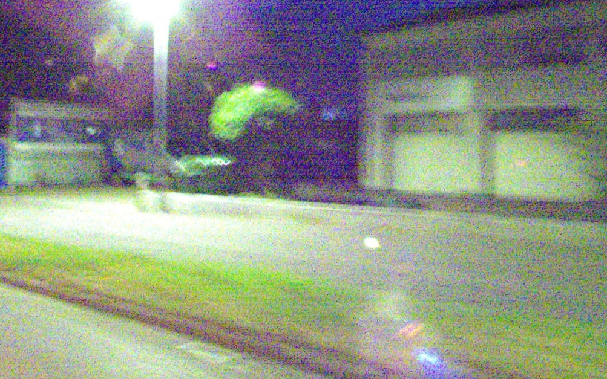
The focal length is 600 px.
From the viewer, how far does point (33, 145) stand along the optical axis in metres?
26.0

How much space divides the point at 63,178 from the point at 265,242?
20013 millimetres

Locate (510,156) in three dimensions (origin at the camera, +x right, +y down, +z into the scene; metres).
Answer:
(6.89, -1.10, 20.55)

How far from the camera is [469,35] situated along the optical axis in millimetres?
20873

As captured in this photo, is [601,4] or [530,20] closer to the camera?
[601,4]

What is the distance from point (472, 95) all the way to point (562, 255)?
12.8 m

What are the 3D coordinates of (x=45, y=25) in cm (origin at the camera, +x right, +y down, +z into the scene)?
(-1400, -867, 3156)

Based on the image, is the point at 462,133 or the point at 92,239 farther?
the point at 462,133

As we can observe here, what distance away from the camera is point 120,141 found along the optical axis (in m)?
27.1

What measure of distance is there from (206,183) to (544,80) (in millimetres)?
11117

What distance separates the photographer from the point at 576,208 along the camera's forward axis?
17.8m

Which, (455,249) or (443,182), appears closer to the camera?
(455,249)

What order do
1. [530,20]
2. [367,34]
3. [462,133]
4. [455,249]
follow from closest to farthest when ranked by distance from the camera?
[455,249] → [530,20] → [462,133] → [367,34]

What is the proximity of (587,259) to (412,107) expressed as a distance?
47.2 feet

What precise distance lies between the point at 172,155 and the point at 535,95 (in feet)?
46.9

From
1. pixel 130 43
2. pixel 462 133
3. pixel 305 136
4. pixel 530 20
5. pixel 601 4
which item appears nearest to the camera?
pixel 305 136

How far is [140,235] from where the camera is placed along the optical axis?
38.8ft

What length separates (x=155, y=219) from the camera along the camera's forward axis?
15.2 metres

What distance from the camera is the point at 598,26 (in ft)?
60.3

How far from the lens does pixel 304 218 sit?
1336 cm

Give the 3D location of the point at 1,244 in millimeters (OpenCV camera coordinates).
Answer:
(-5165, 913, 10147)

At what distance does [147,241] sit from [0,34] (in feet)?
79.7

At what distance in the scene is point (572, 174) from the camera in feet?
63.6
